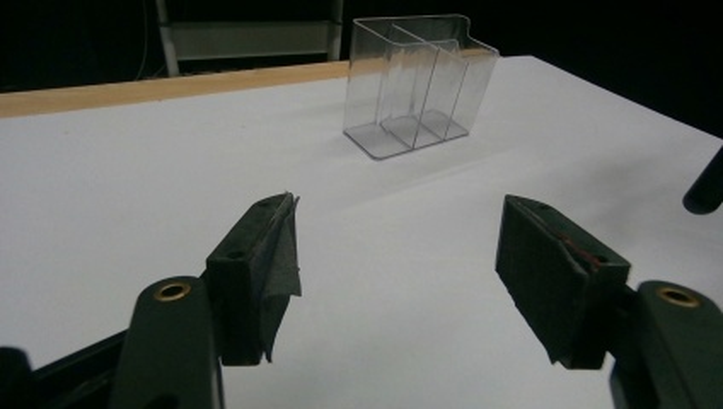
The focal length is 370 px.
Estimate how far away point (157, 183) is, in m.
0.266
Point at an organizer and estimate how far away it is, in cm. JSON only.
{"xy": [420, 67], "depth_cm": 28.6}
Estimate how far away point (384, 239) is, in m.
0.254
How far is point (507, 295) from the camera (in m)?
0.231
